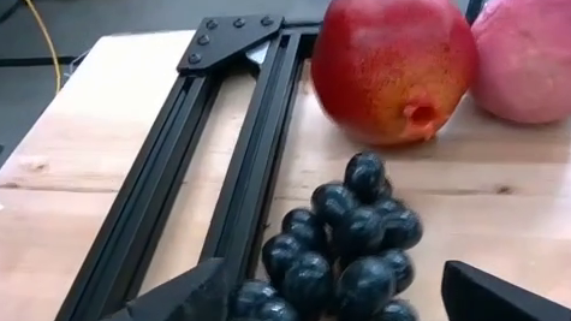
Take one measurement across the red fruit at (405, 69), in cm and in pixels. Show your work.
Real size ~ 7.9 cm
Endpoints: (311, 69), (476, 69)
Size in pixels = 476 - 311 = 165 px
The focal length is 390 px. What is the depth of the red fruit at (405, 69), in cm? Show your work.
Distance = focal length * real size / size in pixels = 390 * 7.9 / 165 = 18.7 cm
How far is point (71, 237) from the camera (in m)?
0.21
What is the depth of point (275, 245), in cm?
14.5
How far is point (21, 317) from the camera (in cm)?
18.6
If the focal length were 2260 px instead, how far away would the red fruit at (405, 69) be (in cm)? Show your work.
Distance = focal length * real size / size in pixels = 2260 * 7.9 / 165 = 108.2 cm
